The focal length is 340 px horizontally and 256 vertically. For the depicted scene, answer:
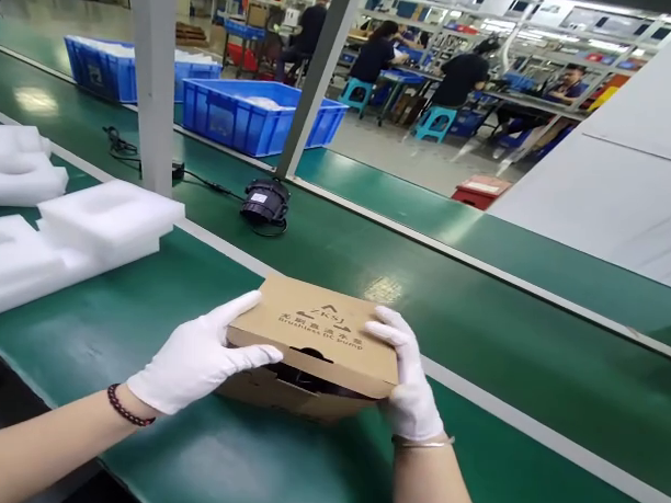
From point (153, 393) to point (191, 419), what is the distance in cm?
18.8

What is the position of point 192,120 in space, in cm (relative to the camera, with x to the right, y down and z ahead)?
(-46.1, -55.1, 111.9)

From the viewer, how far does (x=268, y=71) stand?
5167 mm

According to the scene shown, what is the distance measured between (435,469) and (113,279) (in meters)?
0.523

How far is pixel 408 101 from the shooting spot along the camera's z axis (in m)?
4.826

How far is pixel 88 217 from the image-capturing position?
0.423m

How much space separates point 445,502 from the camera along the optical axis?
28.2cm

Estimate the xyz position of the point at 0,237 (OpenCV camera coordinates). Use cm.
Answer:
(-44.5, -3.2, 38.1)

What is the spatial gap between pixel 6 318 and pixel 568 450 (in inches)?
31.33

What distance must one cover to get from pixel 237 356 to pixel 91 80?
152.0cm

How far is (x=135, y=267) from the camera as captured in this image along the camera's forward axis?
1.702ft

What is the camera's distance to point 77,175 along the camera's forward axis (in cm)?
70.2

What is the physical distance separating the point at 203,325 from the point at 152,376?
0.065m

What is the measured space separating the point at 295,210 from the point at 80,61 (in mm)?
1086

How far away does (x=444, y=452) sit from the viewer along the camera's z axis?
1.028ft

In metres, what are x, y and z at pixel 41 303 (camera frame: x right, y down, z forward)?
(-0.417, 0.091, 0.400)

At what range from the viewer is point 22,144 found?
606 millimetres

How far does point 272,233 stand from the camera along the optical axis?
0.758 m
